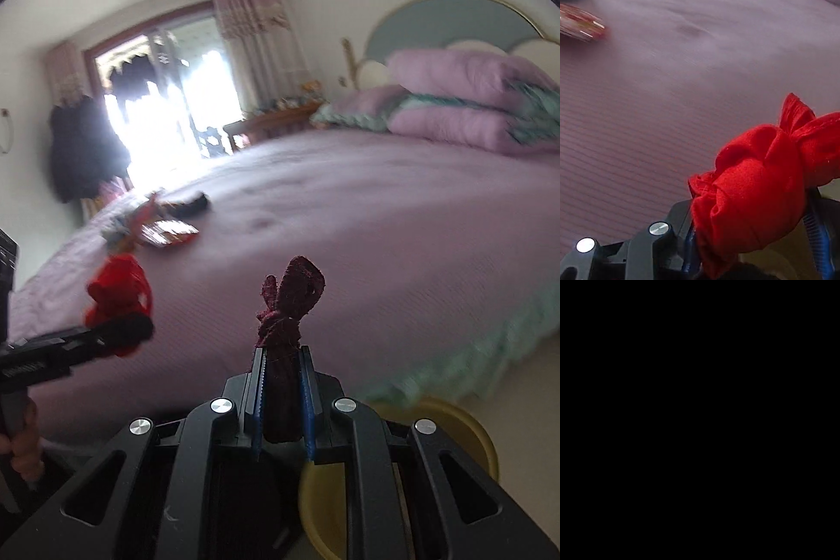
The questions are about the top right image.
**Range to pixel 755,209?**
8.2 cm or so.

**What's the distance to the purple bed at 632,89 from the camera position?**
Around 18.8 cm.

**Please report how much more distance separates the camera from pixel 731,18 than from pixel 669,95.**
Approximately 14.5 cm.

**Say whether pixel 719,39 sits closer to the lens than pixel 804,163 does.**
no

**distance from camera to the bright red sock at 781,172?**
It's 8.5 cm away.

